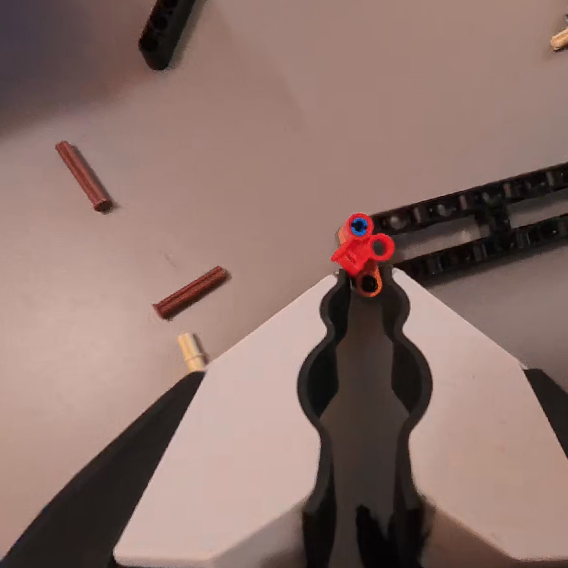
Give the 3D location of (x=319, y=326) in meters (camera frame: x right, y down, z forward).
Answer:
(0.009, 0.010, 0.107)

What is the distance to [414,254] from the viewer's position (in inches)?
6.42

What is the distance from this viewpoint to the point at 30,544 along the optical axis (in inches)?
2.70

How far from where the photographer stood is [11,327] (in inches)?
6.49

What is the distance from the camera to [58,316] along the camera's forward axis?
165mm

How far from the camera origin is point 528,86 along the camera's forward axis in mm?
173

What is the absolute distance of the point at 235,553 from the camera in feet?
0.21

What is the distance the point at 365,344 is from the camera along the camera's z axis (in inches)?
6.23

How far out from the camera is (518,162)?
16.8 centimetres

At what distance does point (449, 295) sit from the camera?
160 millimetres
